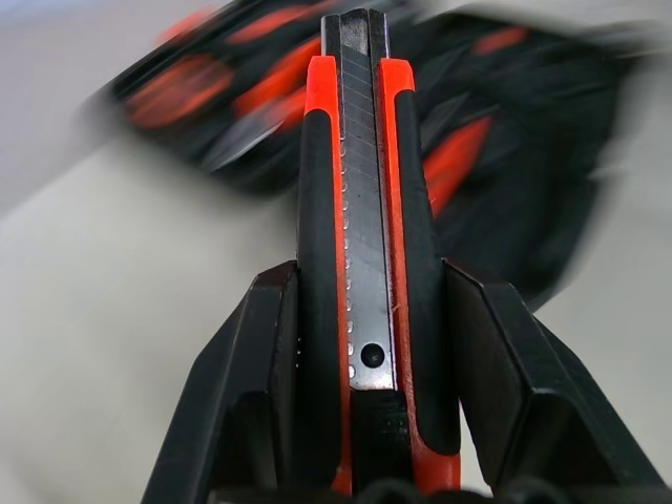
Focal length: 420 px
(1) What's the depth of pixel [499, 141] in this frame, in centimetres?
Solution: 22.9
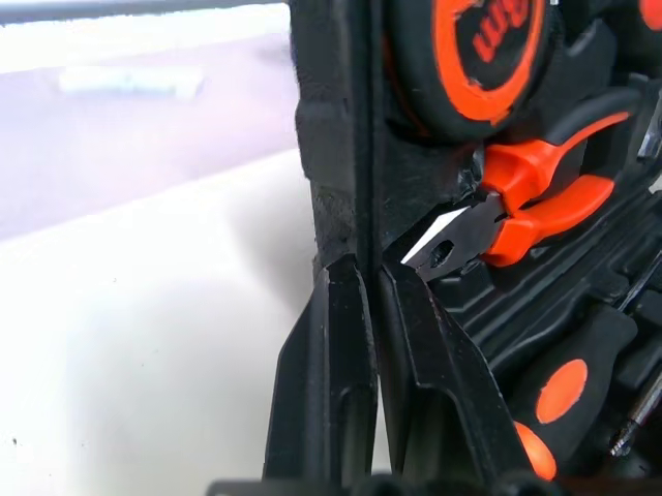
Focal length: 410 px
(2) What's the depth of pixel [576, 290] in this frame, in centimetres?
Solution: 15.3
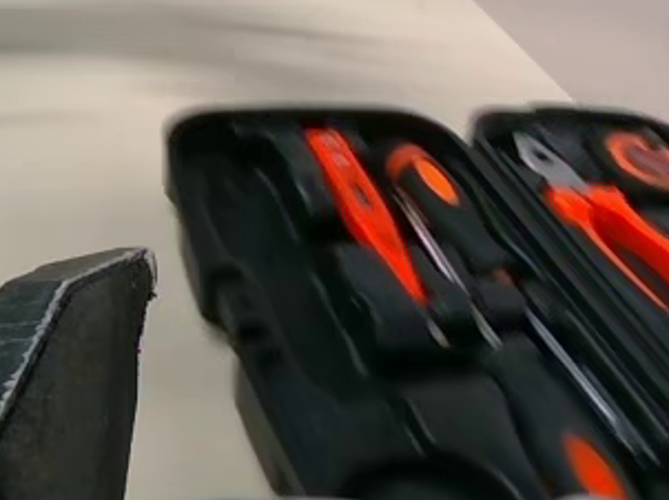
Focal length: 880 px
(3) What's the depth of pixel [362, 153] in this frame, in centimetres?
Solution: 37.9
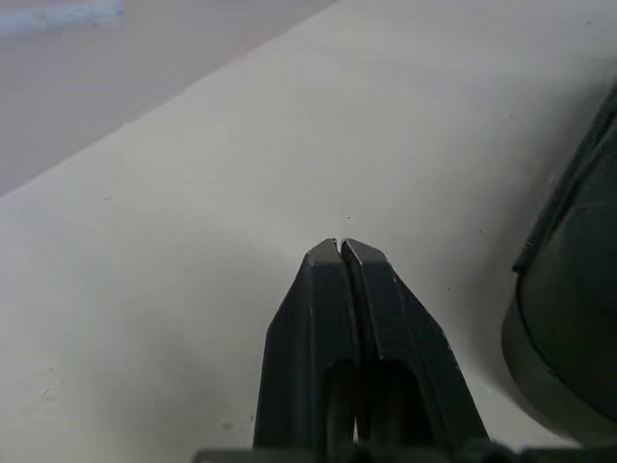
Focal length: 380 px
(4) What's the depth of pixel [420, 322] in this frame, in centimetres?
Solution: 6.6
